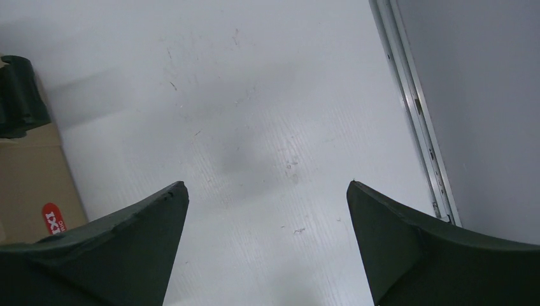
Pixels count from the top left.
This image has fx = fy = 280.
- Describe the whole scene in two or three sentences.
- A pale, scuffed flat surface fills most of the view, with a metal rail and a plain grey panel on the right. At the left edge are part of a brown cardboard item with a red oval mark and a dark rounded object. Two dark gripper fingers reach in from the lower corners.
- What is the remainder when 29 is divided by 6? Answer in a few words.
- The remainder is 5.
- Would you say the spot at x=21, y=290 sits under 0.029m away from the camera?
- no
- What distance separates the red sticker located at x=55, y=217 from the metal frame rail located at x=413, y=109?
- roughly 0.474m
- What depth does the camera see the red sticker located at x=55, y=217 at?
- roughly 0.295m
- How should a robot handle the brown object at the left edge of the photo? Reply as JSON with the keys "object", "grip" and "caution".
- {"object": "brown cardboard item", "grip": "gentle, even pressure on its sides", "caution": "avoid crushing it or knocking the dark object next to it"}
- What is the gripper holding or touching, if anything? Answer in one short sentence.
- The gripper is open and doesn't appear to be holding anything.
